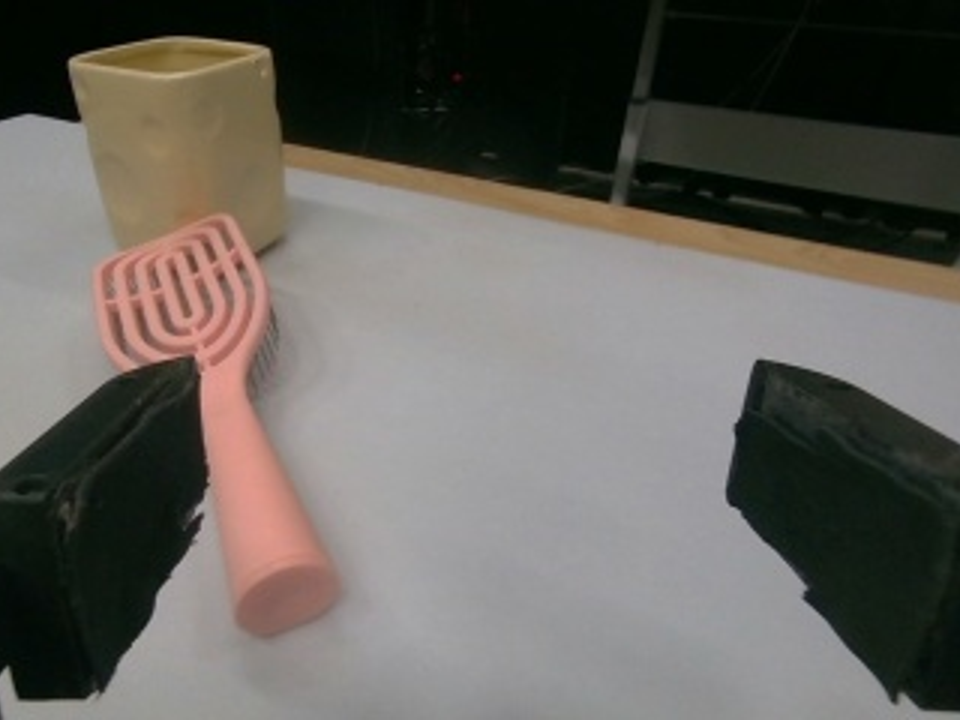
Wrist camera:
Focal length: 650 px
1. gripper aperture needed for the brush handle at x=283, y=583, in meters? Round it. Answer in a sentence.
Width-wise, the brush handle at x=283, y=583 comes in at 0.03 m.
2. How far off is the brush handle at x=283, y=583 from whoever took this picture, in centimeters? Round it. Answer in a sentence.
The brush handle at x=283, y=583 appears at a camera distance of 18 cm.
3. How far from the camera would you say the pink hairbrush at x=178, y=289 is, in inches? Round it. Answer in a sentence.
The camera sees the pink hairbrush at x=178, y=289 at a depth of 11 in.
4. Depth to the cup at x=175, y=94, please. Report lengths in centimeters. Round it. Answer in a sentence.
The camera sees the cup at x=175, y=94 at a depth of 30 cm.
